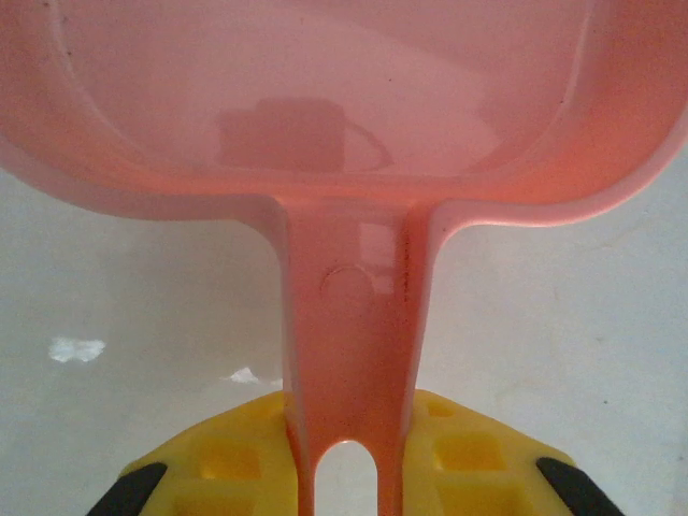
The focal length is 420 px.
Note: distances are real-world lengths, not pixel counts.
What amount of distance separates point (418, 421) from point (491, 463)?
1.4 cm

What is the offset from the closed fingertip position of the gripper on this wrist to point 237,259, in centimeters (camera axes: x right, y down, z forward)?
(-2.9, -3.4, 1.4)

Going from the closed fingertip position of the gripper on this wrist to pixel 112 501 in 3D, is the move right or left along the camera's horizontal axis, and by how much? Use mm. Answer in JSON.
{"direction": "left", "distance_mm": 36}

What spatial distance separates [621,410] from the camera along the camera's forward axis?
0.534 ft

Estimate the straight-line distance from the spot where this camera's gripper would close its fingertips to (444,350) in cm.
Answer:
4.9

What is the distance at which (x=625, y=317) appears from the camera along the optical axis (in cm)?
15.2

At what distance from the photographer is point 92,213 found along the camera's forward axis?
9.5cm

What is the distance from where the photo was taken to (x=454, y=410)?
8.2 cm

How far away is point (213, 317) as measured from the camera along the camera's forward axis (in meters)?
0.109

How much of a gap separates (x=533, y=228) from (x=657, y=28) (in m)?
0.061

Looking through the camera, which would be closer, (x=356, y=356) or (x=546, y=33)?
(x=356, y=356)

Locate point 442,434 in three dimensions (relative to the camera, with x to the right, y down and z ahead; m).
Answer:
(0.017, 0.031, 0.074)

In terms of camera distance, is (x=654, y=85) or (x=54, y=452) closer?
(x=654, y=85)

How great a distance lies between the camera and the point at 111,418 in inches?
4.21

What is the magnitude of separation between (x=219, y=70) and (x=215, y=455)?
0.080 metres

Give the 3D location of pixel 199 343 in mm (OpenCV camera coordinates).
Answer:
(-38, 22, 109)

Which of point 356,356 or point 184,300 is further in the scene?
point 184,300

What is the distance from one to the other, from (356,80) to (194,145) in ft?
0.135

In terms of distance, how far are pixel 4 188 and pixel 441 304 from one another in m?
0.113

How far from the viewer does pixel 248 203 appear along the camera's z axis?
0.214ft

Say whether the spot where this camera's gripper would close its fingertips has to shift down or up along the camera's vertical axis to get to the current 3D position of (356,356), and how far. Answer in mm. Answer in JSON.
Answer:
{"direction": "up", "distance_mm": 18}

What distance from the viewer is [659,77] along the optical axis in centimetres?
8.1

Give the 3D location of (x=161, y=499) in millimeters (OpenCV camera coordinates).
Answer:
(-27, 35, 61)

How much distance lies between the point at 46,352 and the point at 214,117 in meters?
0.068

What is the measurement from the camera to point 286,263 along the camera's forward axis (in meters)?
0.067
